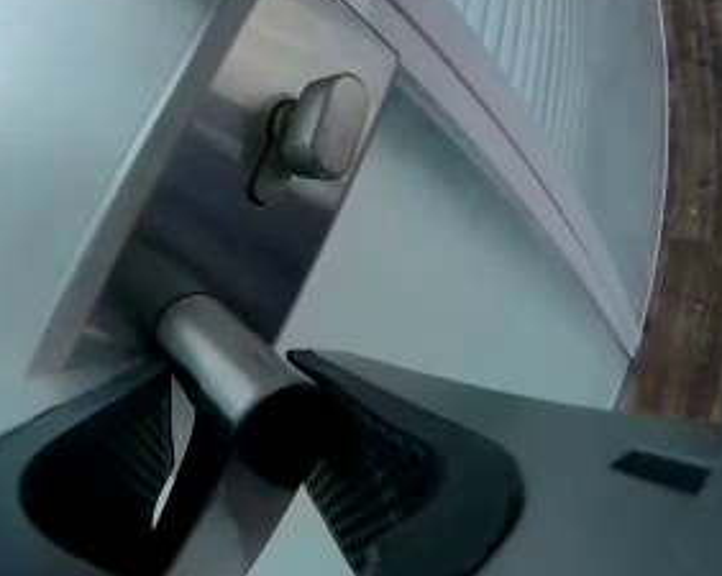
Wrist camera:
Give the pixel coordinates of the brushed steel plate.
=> (218,183)
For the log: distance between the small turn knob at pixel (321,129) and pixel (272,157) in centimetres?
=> About 1.8 cm.
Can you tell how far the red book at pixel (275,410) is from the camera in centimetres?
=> Not visible.
